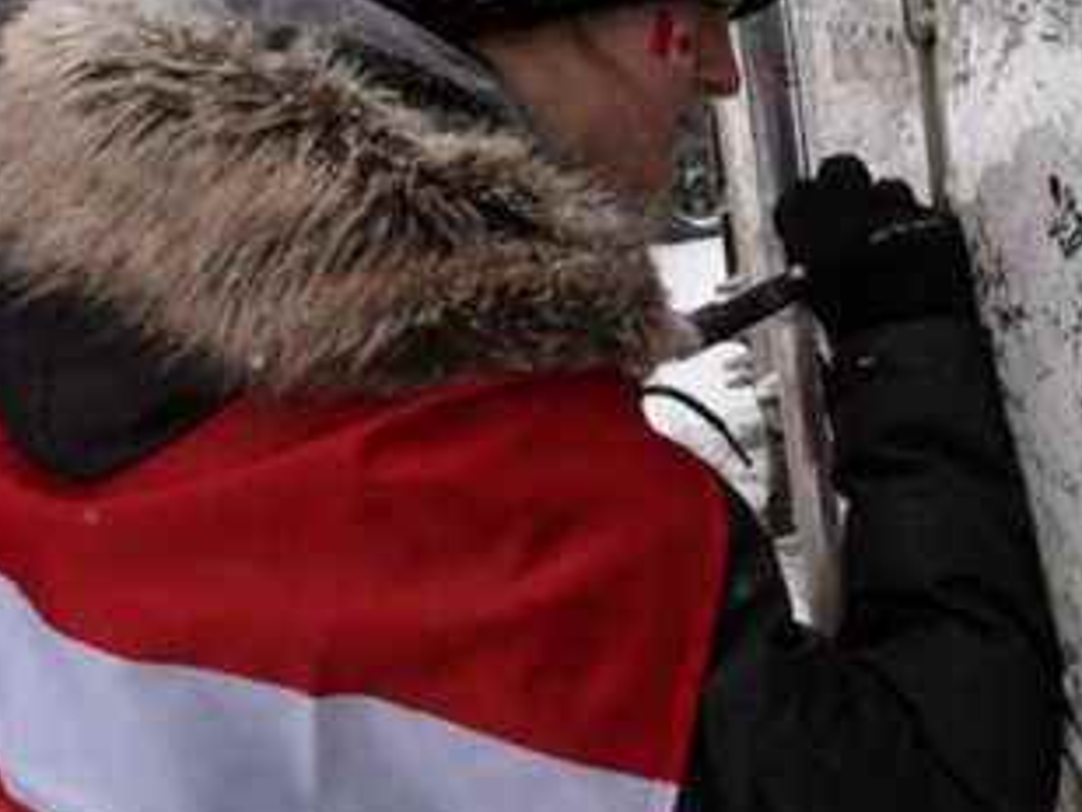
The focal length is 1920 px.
In this image, the black glove at <873, 250> is behind the fur-lined hood at <285, 208> by roughly 34cm.
The winter coat with fur collar lies at roughly 99cm from the camera.
In the real scene, the fur-lined hood at <285, 208> and the black glove at <873, 250> are separated by 46cm, point to point.
